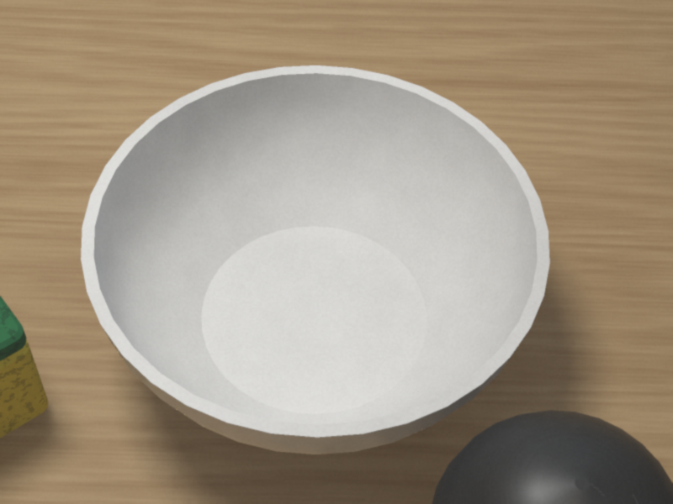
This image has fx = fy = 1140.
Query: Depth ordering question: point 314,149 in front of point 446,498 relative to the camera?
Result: No.
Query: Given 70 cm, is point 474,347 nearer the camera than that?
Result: Yes.
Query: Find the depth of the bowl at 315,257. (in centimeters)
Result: 32.0 cm.
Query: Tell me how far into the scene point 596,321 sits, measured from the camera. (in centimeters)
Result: 31.5 cm.
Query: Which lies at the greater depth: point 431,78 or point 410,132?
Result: Point 431,78.
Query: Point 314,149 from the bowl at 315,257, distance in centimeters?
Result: 3.1 cm.
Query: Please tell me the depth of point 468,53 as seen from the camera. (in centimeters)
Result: 37.7 cm.
